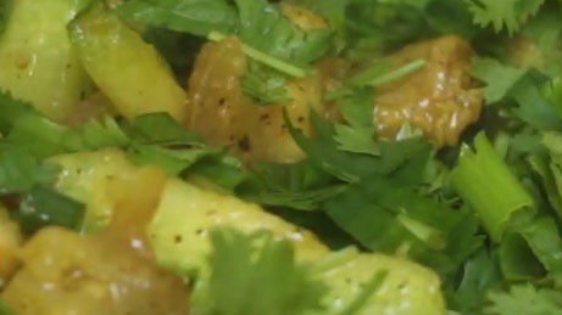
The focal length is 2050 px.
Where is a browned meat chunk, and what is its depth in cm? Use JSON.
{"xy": [430, 93], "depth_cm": 25.9}
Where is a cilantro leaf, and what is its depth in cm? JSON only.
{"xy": [254, 281], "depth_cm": 23.1}
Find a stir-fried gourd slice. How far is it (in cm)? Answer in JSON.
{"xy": [344, 279], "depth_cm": 23.8}
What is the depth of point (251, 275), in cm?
23.2
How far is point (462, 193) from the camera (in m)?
0.252
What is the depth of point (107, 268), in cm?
23.7
